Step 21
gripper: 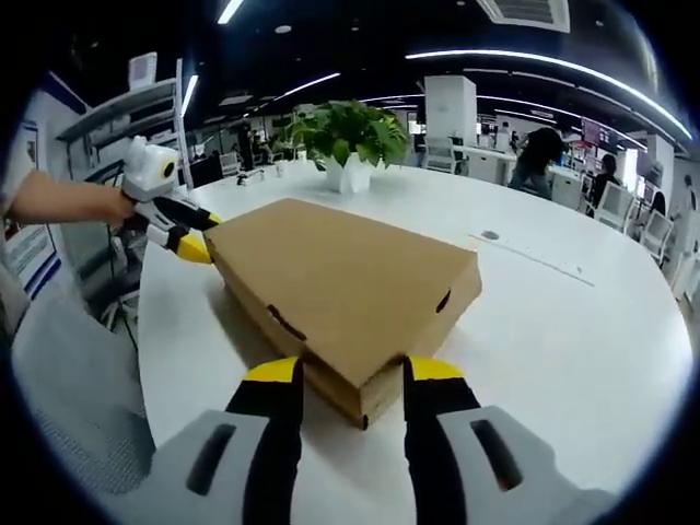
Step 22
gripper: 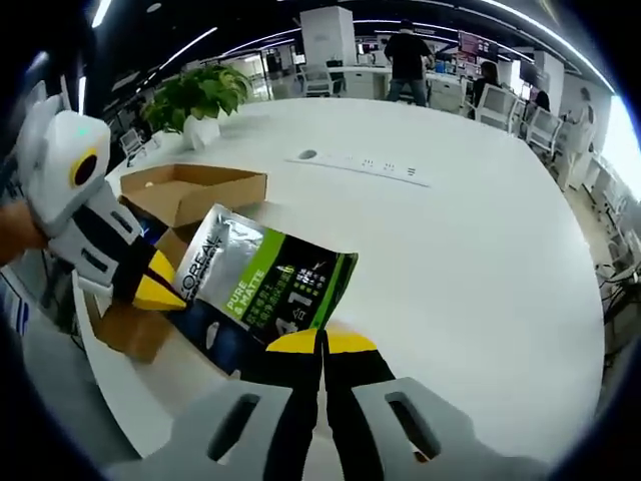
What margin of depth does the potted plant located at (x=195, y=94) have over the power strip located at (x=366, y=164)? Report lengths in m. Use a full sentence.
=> Along the viewing axis, the potted plant located at (x=195, y=94) lies beyond the power strip located at (x=366, y=164) by 0.07m.
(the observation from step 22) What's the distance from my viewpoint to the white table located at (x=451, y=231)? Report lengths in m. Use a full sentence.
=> The depth of the white table located at (x=451, y=231) is 0.24m.
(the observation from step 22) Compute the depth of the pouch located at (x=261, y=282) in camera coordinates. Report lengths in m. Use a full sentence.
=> The pouch located at (x=261, y=282) has a depth from the camera of 0.15m.
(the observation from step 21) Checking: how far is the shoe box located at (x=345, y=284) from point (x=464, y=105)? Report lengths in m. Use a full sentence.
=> In the real scene, the shoe box located at (x=345, y=284) and point (x=464, y=105) are separated by 5.71m, point to point.
